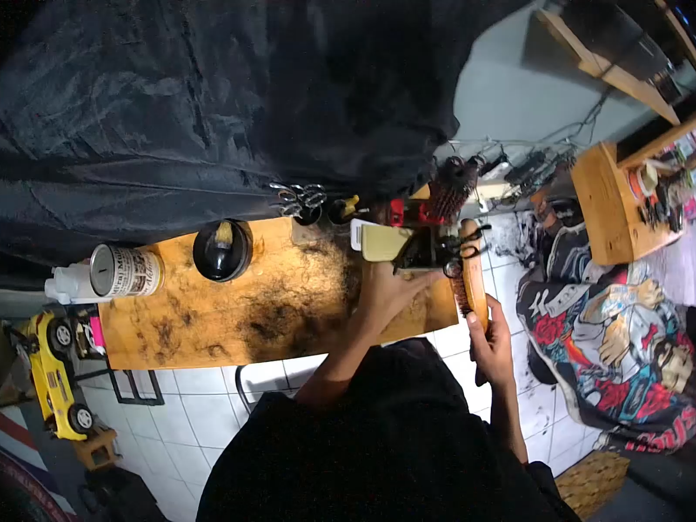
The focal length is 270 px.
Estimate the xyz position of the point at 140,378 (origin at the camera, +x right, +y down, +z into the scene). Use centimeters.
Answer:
(-140.6, 77.1, 125.1)

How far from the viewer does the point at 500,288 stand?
50.25 inches

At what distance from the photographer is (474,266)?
349mm

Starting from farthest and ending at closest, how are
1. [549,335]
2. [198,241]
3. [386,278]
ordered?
[549,335] > [198,241] > [386,278]

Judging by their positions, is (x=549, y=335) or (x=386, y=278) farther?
(x=549, y=335)

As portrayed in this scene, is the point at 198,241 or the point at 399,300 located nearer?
the point at 399,300

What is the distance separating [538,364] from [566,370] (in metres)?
0.395

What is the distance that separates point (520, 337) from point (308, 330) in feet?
4.436

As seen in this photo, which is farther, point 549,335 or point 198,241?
point 549,335

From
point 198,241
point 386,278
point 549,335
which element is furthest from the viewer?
point 549,335

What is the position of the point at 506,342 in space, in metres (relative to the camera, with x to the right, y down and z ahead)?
(0.228, 0.117, 0.323)

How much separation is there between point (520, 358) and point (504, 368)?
1242 millimetres

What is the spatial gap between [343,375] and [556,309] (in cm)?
114.3

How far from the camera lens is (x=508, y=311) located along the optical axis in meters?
1.261

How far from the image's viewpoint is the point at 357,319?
355 millimetres

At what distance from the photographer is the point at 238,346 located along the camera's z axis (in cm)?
41.3

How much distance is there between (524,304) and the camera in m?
1.219

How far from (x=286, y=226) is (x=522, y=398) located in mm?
1604

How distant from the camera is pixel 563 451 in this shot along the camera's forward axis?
1122mm

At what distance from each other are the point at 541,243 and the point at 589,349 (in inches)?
23.81

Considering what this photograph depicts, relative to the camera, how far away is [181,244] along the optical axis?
431 mm

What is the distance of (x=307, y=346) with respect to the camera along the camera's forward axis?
1.367ft

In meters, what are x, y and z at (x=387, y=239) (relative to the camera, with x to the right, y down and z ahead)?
(0.046, -0.025, 0.309)
